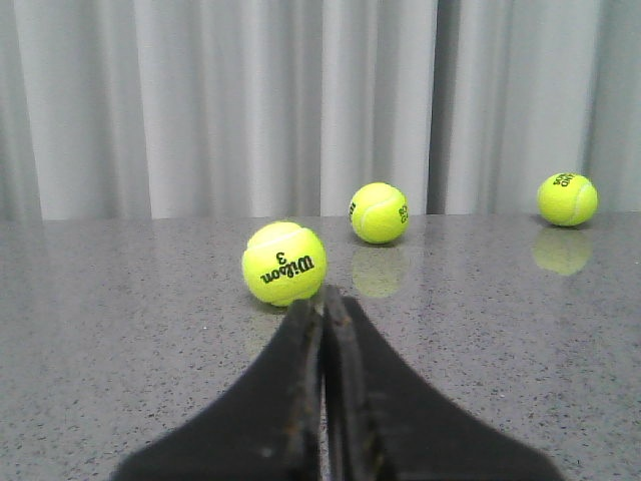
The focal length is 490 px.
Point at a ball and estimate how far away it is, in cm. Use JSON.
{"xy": [283, 258], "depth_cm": 37.2}
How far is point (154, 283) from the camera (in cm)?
45.5
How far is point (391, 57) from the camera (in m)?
0.640
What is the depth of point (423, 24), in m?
0.613
